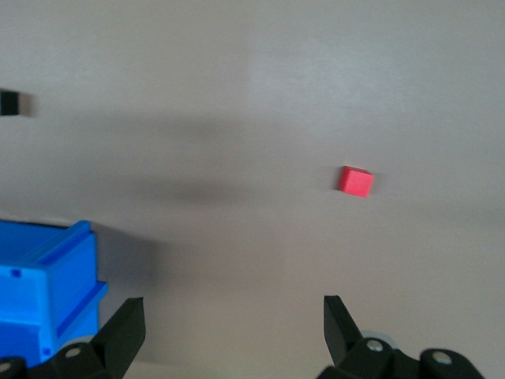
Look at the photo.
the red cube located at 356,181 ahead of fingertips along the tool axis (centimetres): 28.3
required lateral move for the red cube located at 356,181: right
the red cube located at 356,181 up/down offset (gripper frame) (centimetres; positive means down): -4.0
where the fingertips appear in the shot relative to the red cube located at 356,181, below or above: below
